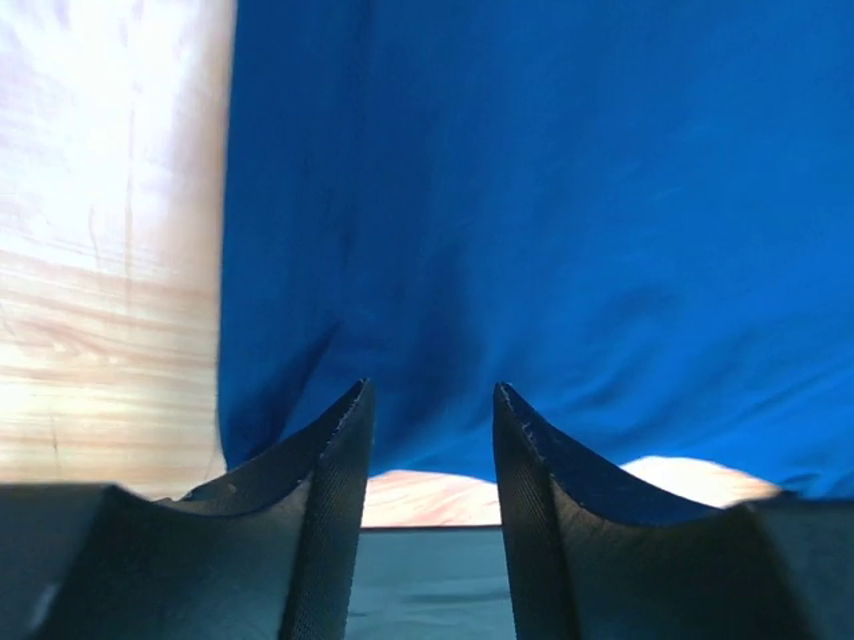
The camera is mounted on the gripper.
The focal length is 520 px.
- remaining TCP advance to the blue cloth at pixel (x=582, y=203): 5.4 cm
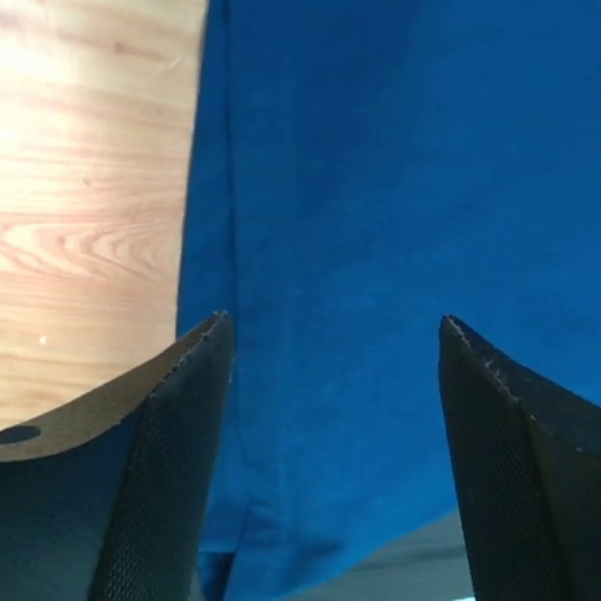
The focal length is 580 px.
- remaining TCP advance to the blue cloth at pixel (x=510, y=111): 14.8 cm
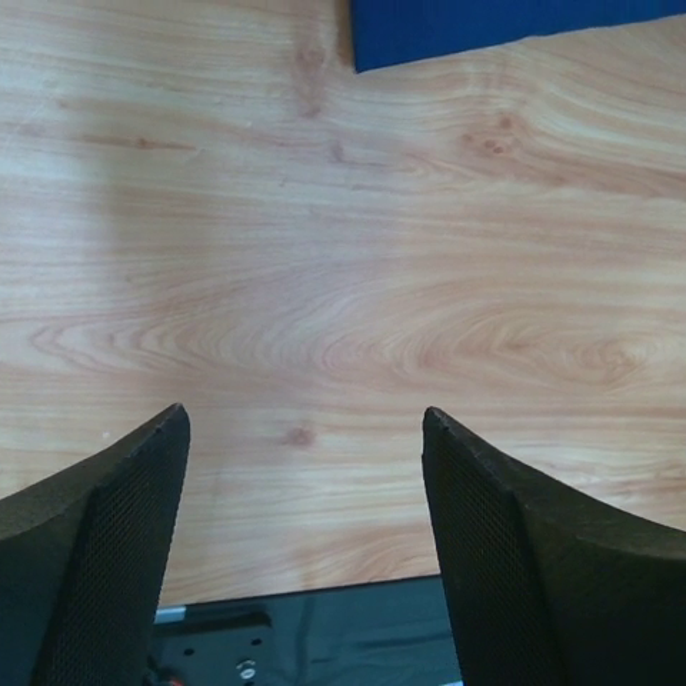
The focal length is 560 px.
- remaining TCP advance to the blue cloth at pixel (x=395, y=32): 14.3 cm
